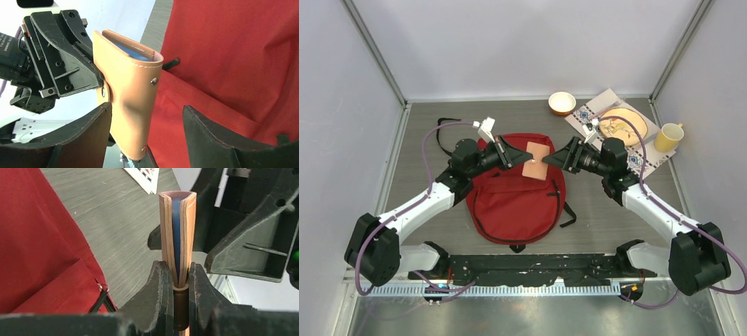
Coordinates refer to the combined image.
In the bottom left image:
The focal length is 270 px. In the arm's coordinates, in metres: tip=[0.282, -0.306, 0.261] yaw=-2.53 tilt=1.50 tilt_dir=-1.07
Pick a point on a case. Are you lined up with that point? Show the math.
Case: pixel (177, 232)
Spot straight below the gripper: (37, 308)
Offset right in the picture ≈ -0.028 m (measured in the arm's xy plane; from this camera angle, the point appears right of the landing spot)
Offset up in the picture ≈ 0.001 m
Picture right, in the arm's axes = (cos(yaw), sin(yaw)) = (cos(-2.53), sin(-2.53)) = (-0.819, -0.574)
Picture up, in the arm's axes = (-sin(yaw), cos(yaw)) = (0.574, -0.819)
Move = offset right * picture right + offset up * picture up = -0.028 * (-0.819, -0.574) + 0.001 * (0.574, -0.819) = (0.024, 0.015) m
Target = tip + move = (0.282, -0.306) + (0.024, 0.015) = (0.306, -0.291) m
Distance to move = sqrt(0.024^2 + 0.015^2) = 0.028 m
Lined up (within 0.02 m)? 0.028 >= 0.02, so no
